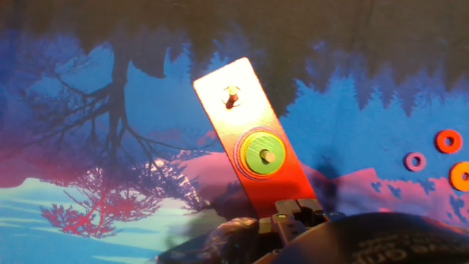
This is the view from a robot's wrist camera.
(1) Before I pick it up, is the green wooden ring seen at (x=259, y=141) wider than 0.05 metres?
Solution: no
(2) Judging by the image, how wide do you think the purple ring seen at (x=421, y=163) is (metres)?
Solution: 0.022 metres
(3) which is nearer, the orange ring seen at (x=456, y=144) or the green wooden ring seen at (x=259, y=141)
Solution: the green wooden ring
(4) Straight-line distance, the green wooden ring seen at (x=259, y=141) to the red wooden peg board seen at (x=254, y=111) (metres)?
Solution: 0.048 metres
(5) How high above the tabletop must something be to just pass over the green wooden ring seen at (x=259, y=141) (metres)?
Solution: 0.044 metres
